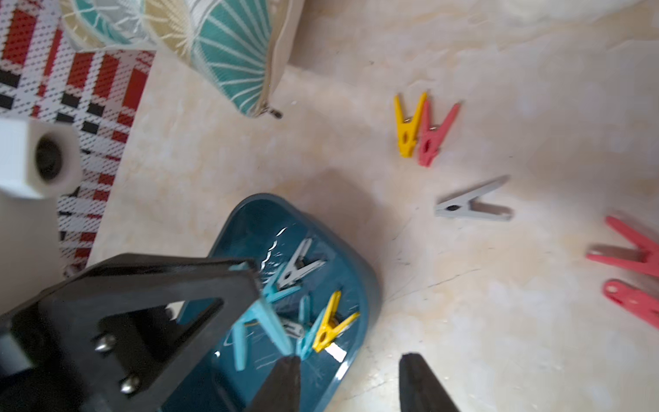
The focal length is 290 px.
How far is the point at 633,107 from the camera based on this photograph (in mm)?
192

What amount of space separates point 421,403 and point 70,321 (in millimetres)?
134

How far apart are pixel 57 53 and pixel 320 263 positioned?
50.0 centimetres

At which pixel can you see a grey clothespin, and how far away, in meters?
(466, 204), 0.229 meters

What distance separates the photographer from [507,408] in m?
0.205

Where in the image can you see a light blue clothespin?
(263, 312)

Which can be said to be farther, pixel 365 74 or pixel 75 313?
pixel 365 74

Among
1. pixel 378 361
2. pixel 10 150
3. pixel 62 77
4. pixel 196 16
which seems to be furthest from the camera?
pixel 62 77

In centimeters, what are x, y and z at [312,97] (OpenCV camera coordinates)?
(-1.8, -11.3, 33.0)

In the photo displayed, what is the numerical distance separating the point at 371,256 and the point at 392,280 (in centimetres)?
2.9

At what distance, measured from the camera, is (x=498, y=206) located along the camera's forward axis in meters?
0.226

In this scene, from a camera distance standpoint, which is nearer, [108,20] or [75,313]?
[75,313]

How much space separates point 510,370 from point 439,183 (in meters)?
0.145

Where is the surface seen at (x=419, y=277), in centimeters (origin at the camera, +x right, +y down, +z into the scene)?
(7.9, 5.8, 24.9)

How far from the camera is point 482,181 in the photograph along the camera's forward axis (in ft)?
0.769

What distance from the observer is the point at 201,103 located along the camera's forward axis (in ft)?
1.396

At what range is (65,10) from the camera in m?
0.381

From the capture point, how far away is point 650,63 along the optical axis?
0.191 metres

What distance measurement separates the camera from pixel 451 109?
24.1cm
